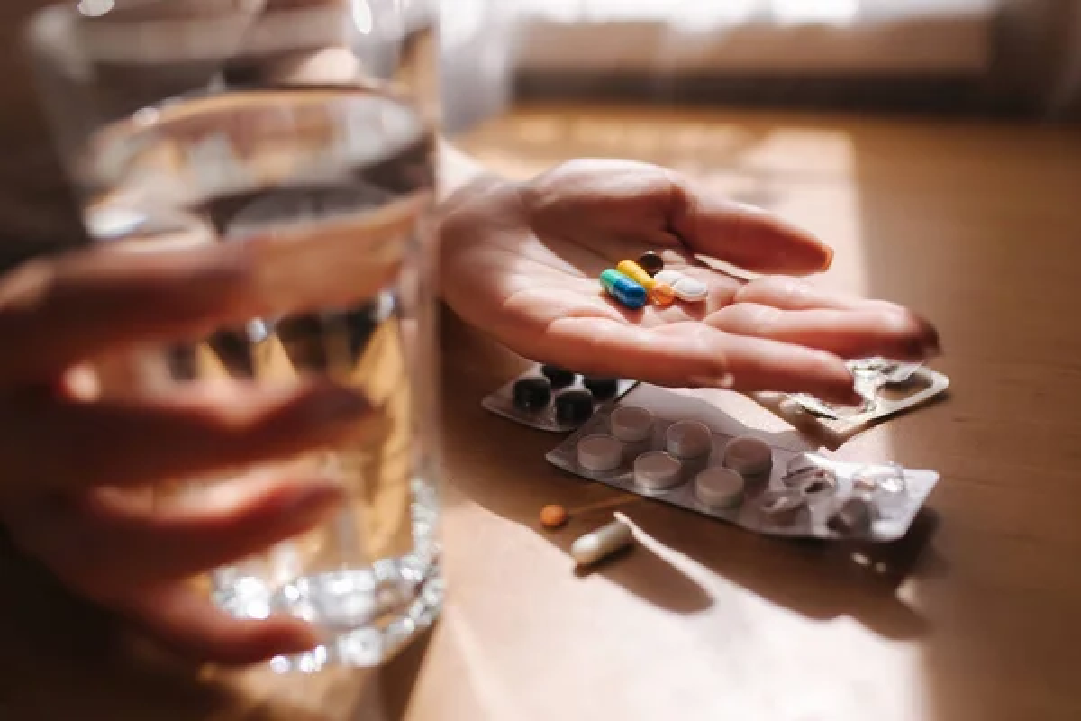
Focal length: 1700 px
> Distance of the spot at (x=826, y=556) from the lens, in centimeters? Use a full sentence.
From the lens, the spot at (x=826, y=556) is about 47.5 cm away.
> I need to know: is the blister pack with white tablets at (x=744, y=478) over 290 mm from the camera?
yes
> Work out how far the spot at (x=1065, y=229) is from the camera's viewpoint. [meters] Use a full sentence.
From the lens, the spot at (x=1065, y=229) is about 0.697 m away.
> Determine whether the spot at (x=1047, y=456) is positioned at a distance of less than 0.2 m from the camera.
no
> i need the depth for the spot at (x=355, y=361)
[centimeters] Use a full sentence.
The spot at (x=355, y=361) has a depth from the camera of 42.9 cm.
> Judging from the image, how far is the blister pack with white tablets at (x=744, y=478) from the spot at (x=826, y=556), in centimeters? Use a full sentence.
The distance of the blister pack with white tablets at (x=744, y=478) from the spot at (x=826, y=556) is about 3.7 cm.
